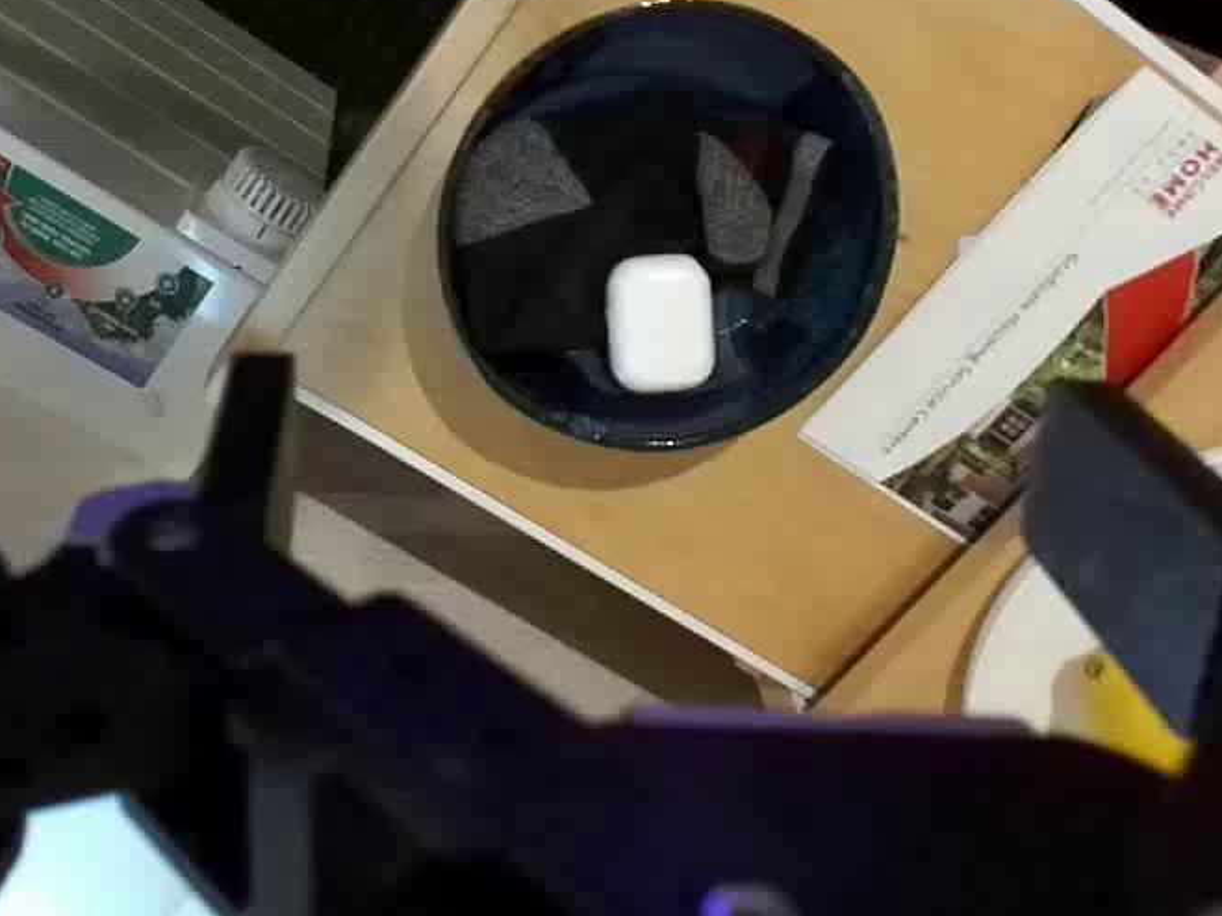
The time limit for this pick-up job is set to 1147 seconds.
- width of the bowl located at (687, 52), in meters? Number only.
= 0.195
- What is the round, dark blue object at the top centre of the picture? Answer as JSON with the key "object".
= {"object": "bowl"}
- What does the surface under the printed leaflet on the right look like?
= It is a light brown, wood-coloured surface with a pale edge.
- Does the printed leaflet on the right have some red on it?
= Yes, the leaflet has a red area and some red lettering.
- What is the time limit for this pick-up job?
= 1147 seconds
